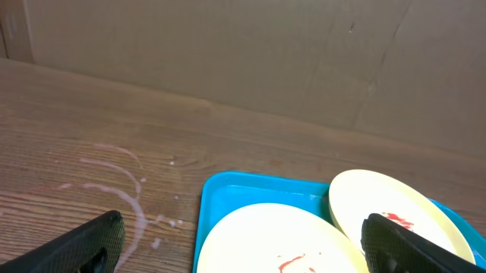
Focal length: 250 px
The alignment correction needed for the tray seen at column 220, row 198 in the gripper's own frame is 31 mm left and 147 mm down.
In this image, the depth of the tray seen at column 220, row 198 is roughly 331 mm.
